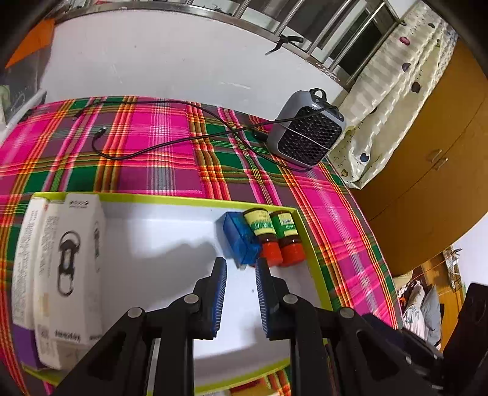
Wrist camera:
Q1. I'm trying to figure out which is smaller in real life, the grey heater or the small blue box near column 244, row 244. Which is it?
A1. small blue box

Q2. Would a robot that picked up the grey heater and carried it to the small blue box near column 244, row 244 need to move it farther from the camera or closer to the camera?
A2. closer

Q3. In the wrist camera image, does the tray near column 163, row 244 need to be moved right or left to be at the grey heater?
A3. right

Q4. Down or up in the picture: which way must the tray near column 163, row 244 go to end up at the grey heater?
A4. up

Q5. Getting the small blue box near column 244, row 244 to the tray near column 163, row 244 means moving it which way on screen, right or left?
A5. left

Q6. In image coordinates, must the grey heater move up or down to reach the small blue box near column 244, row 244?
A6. down

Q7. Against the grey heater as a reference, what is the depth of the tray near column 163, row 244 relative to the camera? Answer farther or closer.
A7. closer

